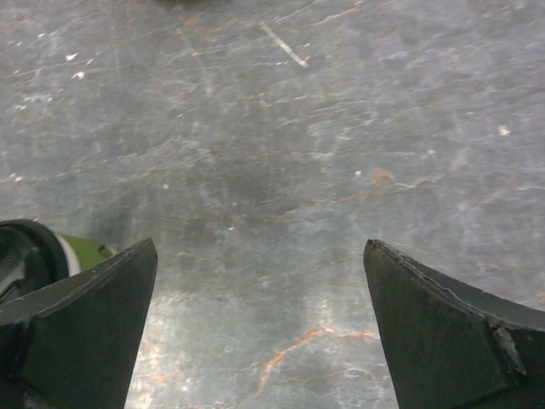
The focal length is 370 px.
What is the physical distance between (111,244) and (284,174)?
18.7 cm

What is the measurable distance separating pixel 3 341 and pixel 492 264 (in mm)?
375

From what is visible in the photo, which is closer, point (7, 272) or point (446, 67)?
point (7, 272)

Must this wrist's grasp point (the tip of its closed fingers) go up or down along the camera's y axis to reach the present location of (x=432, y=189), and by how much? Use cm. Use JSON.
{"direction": "up", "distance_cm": 3.1}

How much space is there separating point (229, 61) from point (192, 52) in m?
0.042

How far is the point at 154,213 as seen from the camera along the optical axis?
0.366 metres

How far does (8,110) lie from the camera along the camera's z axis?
0.391 metres

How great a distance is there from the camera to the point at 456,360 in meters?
0.080

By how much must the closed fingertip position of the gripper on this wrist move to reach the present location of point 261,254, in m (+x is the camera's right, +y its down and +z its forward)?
(-0.006, 0.031, 0.205)

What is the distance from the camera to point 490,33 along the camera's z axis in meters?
0.368

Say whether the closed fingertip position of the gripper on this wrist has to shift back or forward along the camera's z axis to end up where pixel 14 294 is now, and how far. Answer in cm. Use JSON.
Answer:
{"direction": "forward", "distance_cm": 9.2}

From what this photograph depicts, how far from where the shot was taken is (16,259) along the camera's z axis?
244mm

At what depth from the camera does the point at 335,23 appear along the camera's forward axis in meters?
0.379

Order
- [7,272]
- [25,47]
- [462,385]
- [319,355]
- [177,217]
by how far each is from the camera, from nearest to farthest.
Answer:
[462,385]
[7,272]
[319,355]
[177,217]
[25,47]

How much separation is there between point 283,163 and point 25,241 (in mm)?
226

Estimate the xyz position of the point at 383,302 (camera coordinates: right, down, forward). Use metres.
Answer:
(0.038, 0.034, 0.127)

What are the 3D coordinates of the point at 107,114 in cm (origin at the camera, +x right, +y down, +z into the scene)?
(-17.4, -9.5, 38.3)

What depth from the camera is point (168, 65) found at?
0.385 m

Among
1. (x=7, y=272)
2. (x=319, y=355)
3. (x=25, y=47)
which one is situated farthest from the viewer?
(x=25, y=47)

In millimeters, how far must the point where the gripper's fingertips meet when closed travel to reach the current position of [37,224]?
201

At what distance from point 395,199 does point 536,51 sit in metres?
0.201

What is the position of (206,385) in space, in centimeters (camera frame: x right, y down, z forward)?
(-6.2, 17.0, 34.2)

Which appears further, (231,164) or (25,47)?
(25,47)

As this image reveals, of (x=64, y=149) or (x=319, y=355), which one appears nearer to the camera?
(x=319, y=355)

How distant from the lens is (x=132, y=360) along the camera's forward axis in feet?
0.400

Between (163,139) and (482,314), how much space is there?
0.349 m

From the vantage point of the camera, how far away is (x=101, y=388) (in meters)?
0.098
